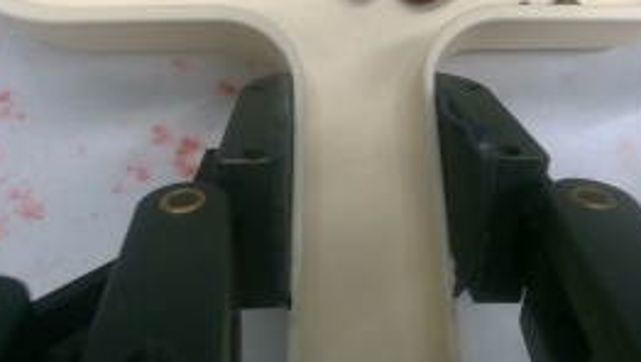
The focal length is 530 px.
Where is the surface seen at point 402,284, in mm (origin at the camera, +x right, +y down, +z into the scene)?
(14, 18, 93)

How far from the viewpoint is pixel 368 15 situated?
0.105 m

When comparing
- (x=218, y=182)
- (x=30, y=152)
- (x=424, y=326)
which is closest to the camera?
(x=218, y=182)

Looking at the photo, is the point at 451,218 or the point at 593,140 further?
the point at 593,140

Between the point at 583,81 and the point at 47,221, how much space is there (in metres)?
0.118

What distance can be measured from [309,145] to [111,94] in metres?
0.047

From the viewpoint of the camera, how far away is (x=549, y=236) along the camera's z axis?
66mm

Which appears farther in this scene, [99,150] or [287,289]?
[99,150]

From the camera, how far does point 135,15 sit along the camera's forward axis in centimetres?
8.6

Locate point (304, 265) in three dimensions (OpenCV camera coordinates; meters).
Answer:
(-0.003, 0.015, 0.095)

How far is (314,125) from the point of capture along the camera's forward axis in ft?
0.328

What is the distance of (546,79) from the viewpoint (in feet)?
0.378

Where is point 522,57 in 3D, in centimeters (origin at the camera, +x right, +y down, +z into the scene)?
(4.4, -2.7, 11.3)

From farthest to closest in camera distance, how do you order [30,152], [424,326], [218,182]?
1. [30,152]
2. [424,326]
3. [218,182]

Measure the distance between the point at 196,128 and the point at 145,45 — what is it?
0.020 m

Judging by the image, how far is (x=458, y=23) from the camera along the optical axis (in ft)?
0.295

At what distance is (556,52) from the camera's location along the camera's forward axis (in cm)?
11.5

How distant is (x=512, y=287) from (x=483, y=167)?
0.019 metres

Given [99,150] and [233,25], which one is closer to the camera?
[233,25]

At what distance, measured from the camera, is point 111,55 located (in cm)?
11.5

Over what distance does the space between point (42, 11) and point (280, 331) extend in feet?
0.223

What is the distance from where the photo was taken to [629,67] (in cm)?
11.6
